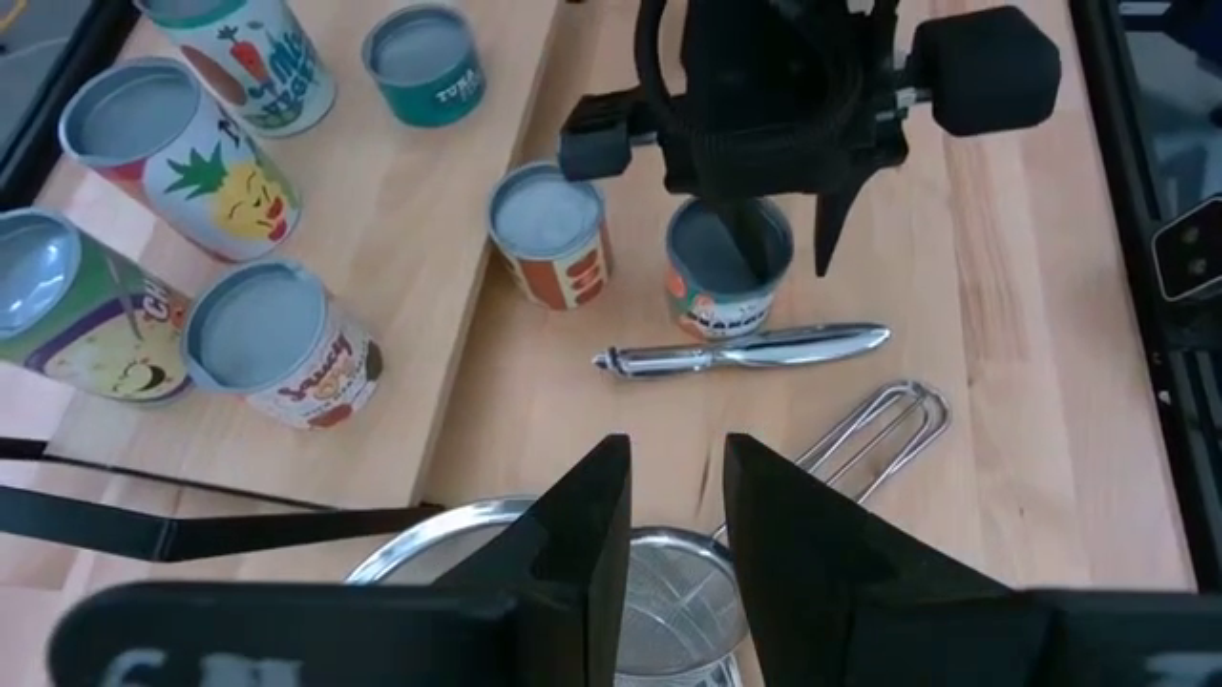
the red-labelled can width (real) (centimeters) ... 6
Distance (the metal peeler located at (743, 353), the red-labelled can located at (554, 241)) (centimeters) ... 12
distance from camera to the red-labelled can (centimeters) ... 33
